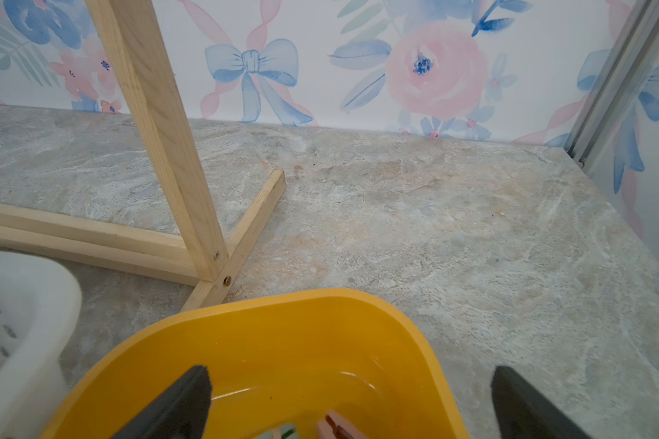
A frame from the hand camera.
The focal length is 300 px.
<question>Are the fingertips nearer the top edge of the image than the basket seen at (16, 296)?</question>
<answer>no</answer>
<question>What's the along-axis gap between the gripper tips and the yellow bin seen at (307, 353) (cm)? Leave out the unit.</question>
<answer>6.6</answer>
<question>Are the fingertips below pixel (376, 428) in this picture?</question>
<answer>no</answer>
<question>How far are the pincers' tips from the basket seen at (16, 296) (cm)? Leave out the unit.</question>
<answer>14.3</answer>
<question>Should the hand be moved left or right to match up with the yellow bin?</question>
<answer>left</answer>
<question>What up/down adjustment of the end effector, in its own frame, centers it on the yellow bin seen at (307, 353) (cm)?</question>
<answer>6.7 down</answer>
